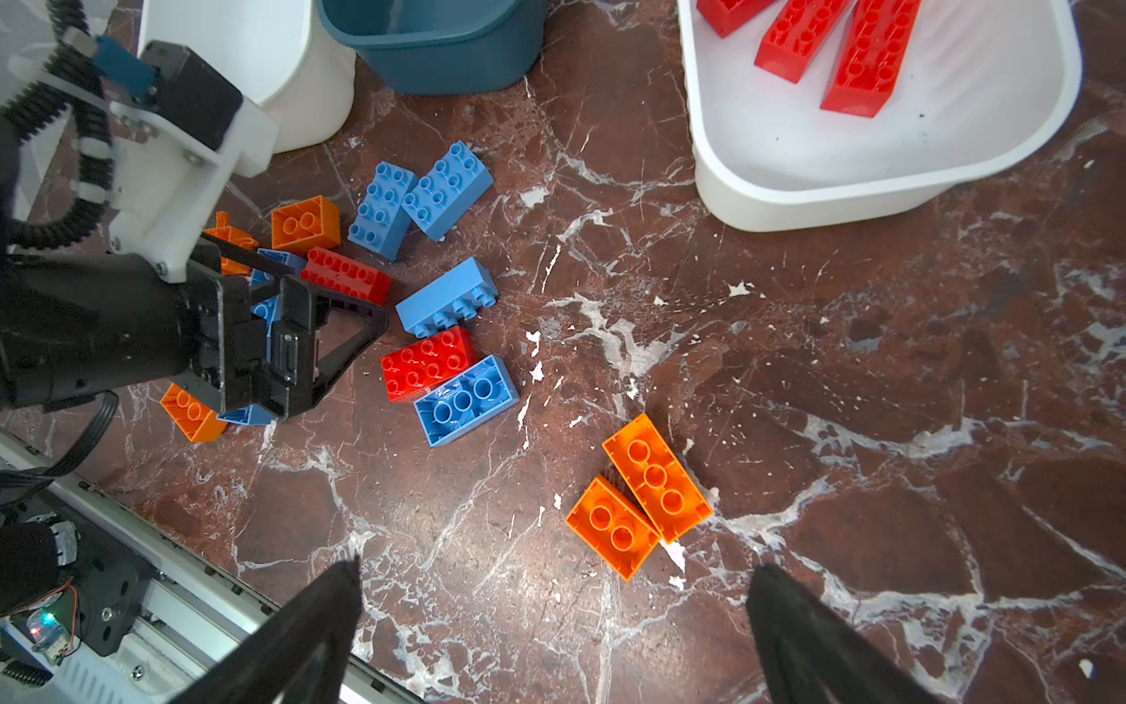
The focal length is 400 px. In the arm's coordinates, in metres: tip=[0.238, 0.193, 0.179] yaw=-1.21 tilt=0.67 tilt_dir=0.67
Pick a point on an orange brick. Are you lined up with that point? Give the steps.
Orange brick: pixel (674, 504)
Spot straight below the gripper: (602, 488)
Offset right in the picture ≈ 0.042 m
Offset up in the picture ≈ -0.008 m
Picture right, in the arm's axes = (cos(yaw), sin(yaw)) = (cos(-1.21), sin(-1.21)) = (0.353, -0.936)
Picture up, in the arm's axes = (-sin(yaw), cos(yaw)) = (0.936, 0.353)
Move = offset right × picture right + offset up × picture up = 0.042 × (0.353, -0.936) + (-0.008) × (0.936, 0.353) = (0.007, -0.042) m
Target = tip + move = (0.238, 0.193) + (0.007, -0.042) = (0.245, 0.151) m
Distance to move = √(0.007² + (-0.042)²) = 0.043 m
Lined up (within 0.02 m)? 0.043 ≥ 0.02, so no
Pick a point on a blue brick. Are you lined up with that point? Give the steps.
Blue brick: pixel (443, 196)
Spot straight below the gripper: (602, 488)
Offset right in the picture ≈ -0.108 m
Offset up in the picture ≈ 0.188 m
Picture right, in the arm's axes = (cos(yaw), sin(yaw)) = (cos(-1.21), sin(-1.21)) = (0.353, -0.936)
Picture up, in the arm's axes = (-sin(yaw), cos(yaw)) = (0.936, 0.353)
Move = offset right × picture right + offset up × picture up = -0.108 × (0.353, -0.936) + 0.188 × (0.936, 0.353) = (0.138, 0.167) m
Target = tip + move = (0.238, 0.193) + (0.138, 0.167) = (0.376, 0.360) m
Distance to move = √(0.138² + 0.167²) = 0.217 m
Lined up (within 0.02 m)? 0.217 ≥ 0.02, so no
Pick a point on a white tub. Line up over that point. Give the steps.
White tub: pixel (795, 165)
Spot straight below the gripper: (602, 488)
Offset right in the picture ≈ 0.128 m
Offset up in the picture ≈ 0.188 m
Picture right, in the arm's axes = (cos(yaw), sin(yaw)) = (cos(-1.21), sin(-1.21)) = (0.353, -0.936)
Picture up, in the arm's axes = (-sin(yaw), cos(yaw)) = (0.936, 0.353)
Move = offset right × picture right + offset up × picture up = 0.128 × (0.353, -0.936) + 0.188 × (0.936, 0.353) = (0.221, -0.053) m
Target = tip + move = (0.238, 0.193) + (0.221, -0.053) = (0.459, 0.140) m
Distance to move = √(0.221² + (-0.053)²) = 0.227 m
Already lined up (within 0.02 m)? 0.227 ≥ 0.02, so no
